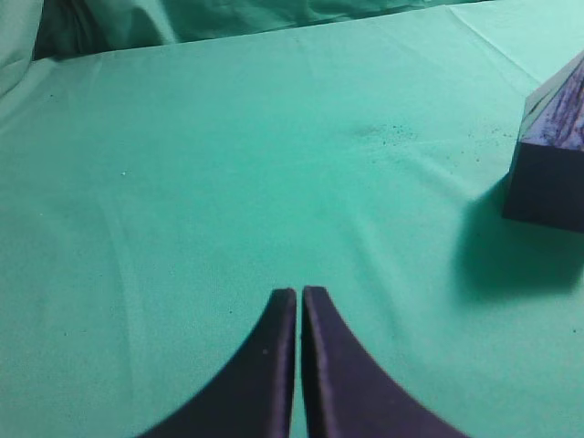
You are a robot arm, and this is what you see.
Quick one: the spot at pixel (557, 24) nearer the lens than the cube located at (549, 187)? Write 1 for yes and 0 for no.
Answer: 0
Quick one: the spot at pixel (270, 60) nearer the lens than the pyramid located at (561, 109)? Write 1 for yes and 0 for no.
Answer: 0
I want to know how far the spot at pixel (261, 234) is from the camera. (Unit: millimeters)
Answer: 337 millimeters
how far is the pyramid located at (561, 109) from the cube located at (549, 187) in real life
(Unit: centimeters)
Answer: 5.2 centimeters
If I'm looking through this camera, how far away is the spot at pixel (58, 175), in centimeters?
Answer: 42.7 centimeters
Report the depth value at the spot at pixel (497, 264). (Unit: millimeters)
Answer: 294 millimeters
